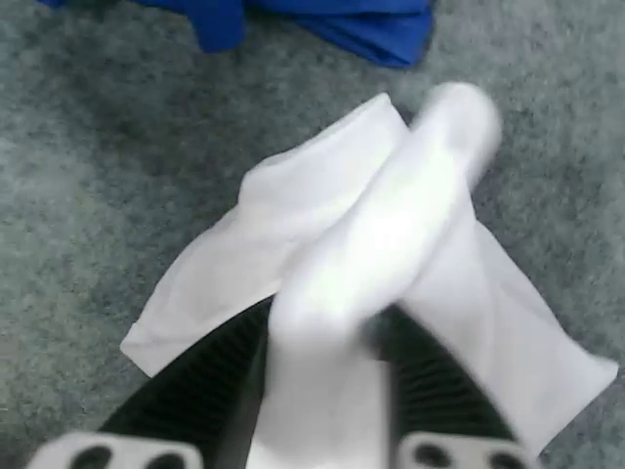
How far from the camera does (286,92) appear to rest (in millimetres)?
158

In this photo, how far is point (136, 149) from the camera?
15.9 cm

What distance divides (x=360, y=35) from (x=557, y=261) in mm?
115

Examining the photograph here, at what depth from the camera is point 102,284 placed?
0.167 meters

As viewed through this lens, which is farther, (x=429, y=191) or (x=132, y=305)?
(x=132, y=305)

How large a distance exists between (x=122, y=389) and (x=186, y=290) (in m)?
0.061

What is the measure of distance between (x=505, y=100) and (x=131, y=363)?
0.175 m

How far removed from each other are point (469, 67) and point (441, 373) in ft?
0.377

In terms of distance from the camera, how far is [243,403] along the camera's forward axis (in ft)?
0.300

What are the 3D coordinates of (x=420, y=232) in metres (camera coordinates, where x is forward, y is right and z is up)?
(0.131, 0.029, 0.001)

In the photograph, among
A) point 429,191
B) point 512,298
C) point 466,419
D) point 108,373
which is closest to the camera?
point 466,419

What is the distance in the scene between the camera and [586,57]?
0.164m

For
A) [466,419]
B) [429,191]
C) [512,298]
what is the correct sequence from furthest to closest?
[512,298] > [429,191] > [466,419]

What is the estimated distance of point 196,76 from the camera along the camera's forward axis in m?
0.156

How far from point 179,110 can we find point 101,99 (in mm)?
27

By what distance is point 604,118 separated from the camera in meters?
0.168

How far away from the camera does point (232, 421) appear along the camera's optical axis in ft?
0.281

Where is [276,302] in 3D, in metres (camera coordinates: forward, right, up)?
(0.130, -0.013, -0.020)

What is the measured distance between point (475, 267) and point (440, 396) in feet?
0.208

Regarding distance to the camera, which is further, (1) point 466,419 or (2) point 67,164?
(2) point 67,164

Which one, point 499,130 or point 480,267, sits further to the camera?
point 499,130

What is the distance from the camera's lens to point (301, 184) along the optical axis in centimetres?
14.0

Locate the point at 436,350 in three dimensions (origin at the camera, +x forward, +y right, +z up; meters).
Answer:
(0.106, 0.028, -0.028)
